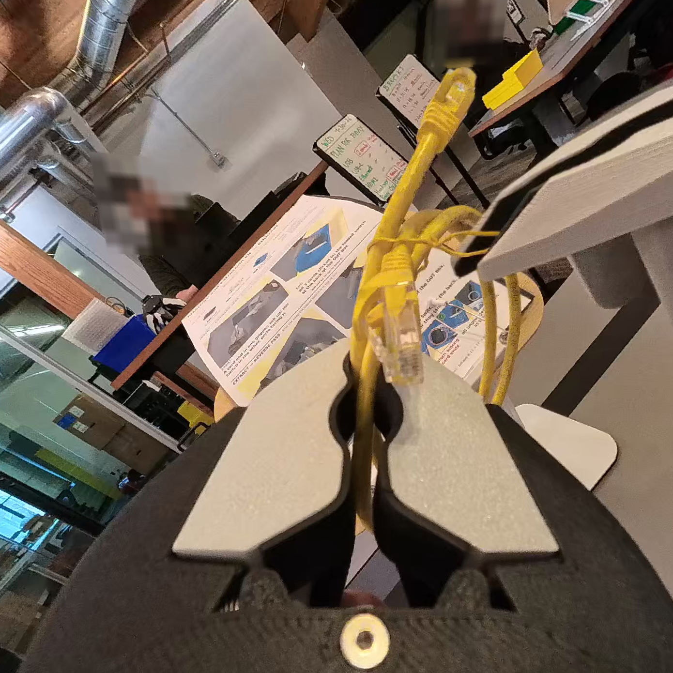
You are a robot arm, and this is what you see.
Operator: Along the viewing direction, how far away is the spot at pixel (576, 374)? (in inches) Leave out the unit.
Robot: 19
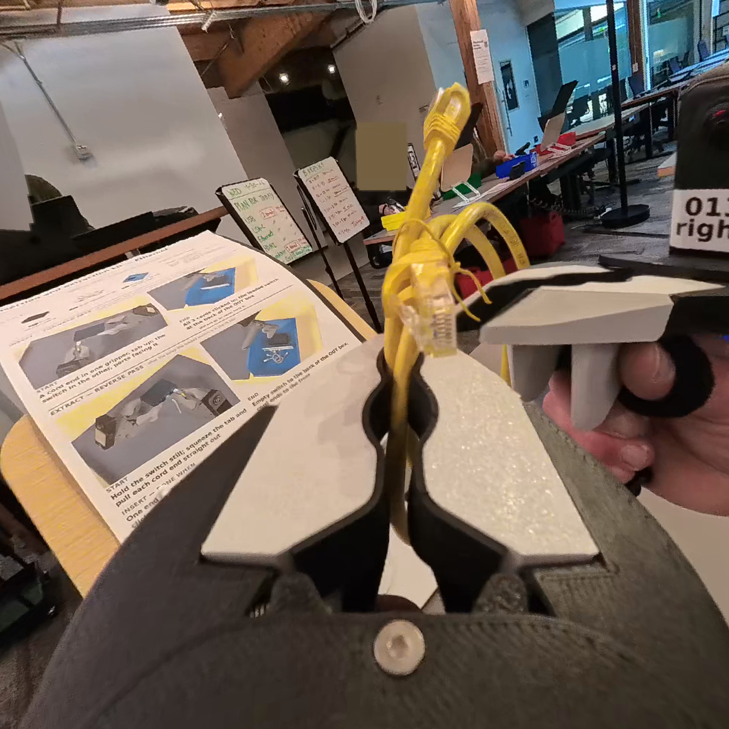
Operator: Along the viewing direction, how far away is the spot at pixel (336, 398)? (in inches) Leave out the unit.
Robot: 4
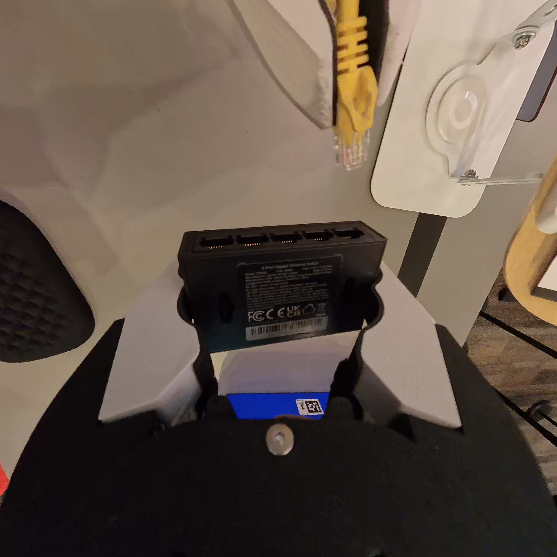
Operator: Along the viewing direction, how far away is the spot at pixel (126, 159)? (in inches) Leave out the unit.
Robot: 9
